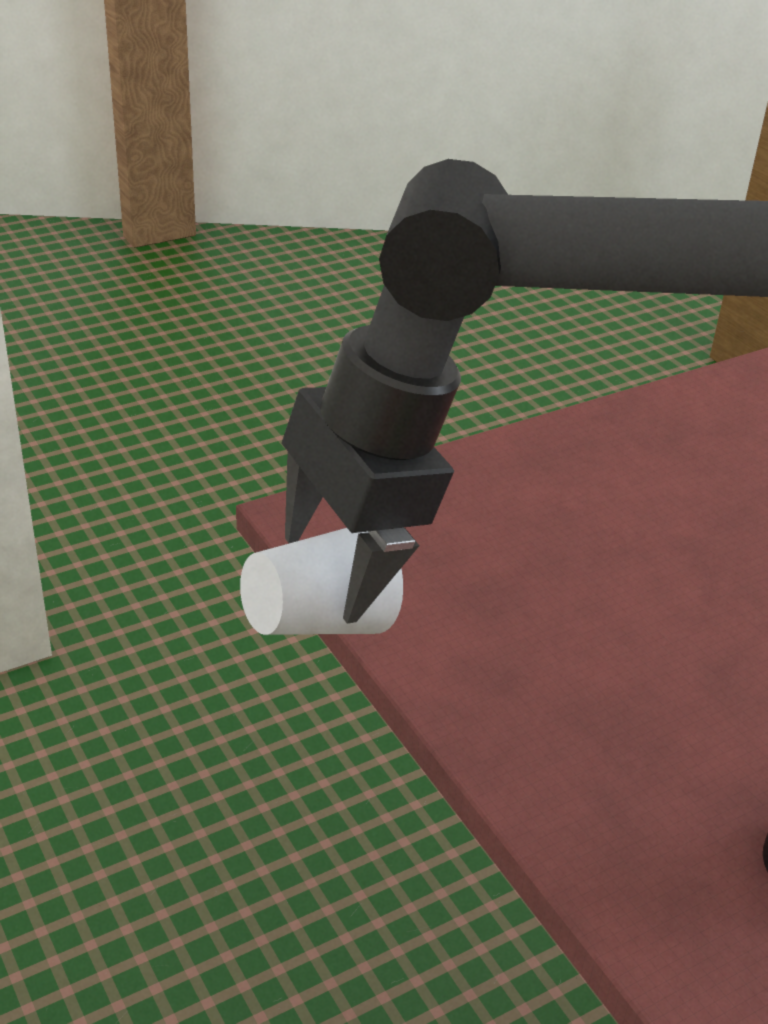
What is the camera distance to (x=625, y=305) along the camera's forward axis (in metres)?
3.451

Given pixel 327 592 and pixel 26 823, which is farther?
pixel 26 823

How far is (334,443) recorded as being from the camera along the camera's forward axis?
28.08 inches

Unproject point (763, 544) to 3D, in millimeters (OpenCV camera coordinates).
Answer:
(332, 28, 1141)

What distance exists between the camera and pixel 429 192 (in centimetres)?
64.3

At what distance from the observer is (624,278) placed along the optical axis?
63.2 centimetres

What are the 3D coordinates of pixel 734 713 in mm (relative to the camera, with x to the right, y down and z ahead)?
(262, 151, 975)

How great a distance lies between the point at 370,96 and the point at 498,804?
9.623 ft

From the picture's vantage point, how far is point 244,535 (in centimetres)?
115.5

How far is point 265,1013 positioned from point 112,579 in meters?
0.962

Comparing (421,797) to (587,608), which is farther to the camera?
(421,797)

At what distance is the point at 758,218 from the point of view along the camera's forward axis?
2.003 ft

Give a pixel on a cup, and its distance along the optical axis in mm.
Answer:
(311, 589), 759 mm

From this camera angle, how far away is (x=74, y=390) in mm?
2998

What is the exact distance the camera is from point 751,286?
620 mm

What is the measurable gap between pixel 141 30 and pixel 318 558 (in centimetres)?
283.3

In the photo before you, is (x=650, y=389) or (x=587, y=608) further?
(x=650, y=389)

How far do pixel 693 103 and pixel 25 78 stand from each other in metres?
1.795
